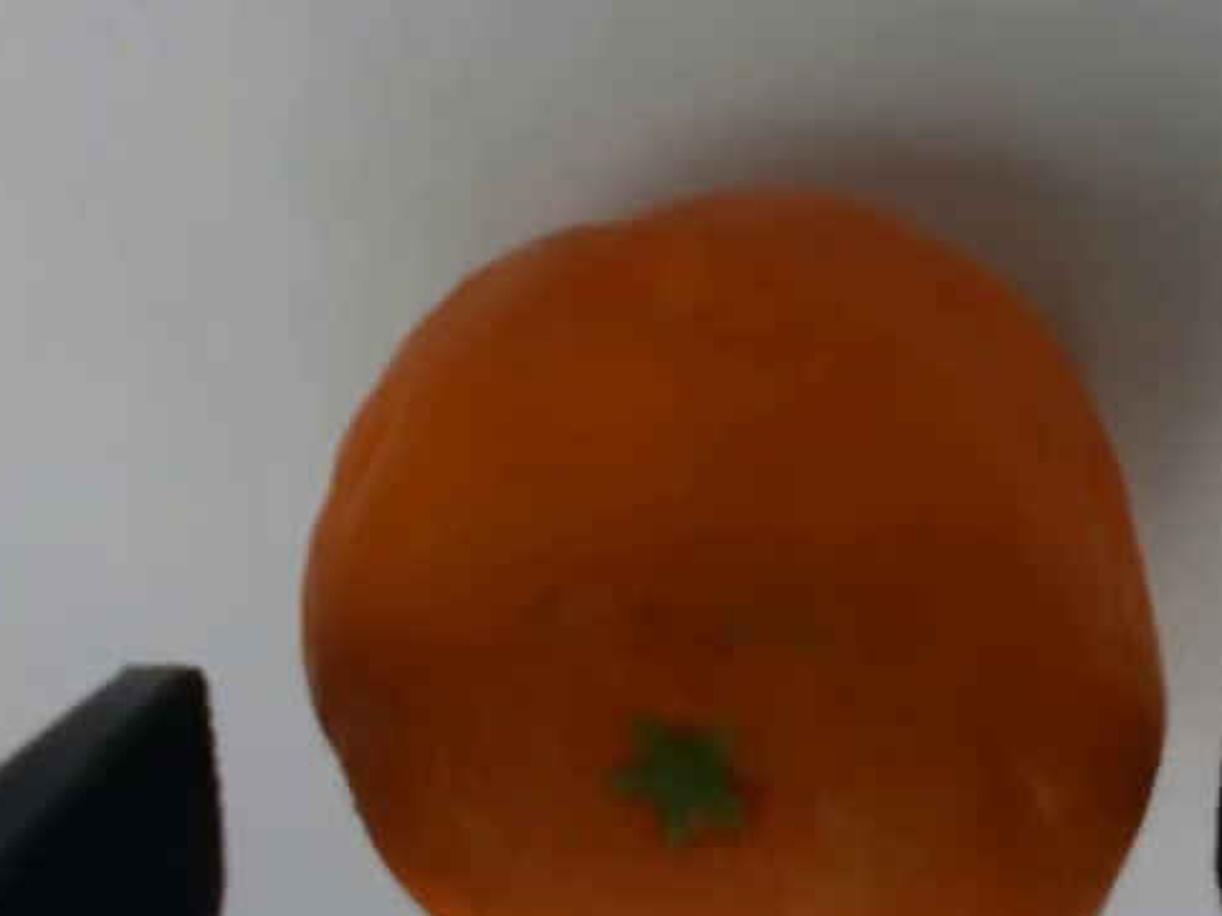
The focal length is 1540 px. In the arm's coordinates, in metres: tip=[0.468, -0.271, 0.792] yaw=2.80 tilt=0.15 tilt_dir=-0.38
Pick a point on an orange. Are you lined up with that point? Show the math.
Orange: at (737, 573)
Where the gripper would land: (711, 729)
Error right in the image ≈ 0.001 m
Error up in the image ≈ 0.013 m
Image right, in the arm's axes = (cos(yaw), sin(yaw)) = (cos(2.80), sin(2.80)) = (-0.942, 0.335)
Image up, in the arm's axes = (-sin(yaw), cos(yaw)) = (-0.335, -0.942)
Move = error right × image right + error up × image up = 0.001 × (-0.942, 0.335) + 0.013 × (-0.335, -0.942) = (-0.005, -0.012) m
New position = tip + move = (0.468, -0.271) + (-0.005, -0.012) = (0.463, -0.283) m
Length of the move = √((-0.005)² + (-0.012)²) = 0.013 m
Lined up (within 0.02 m)? 0.013 < 0.02, so yes
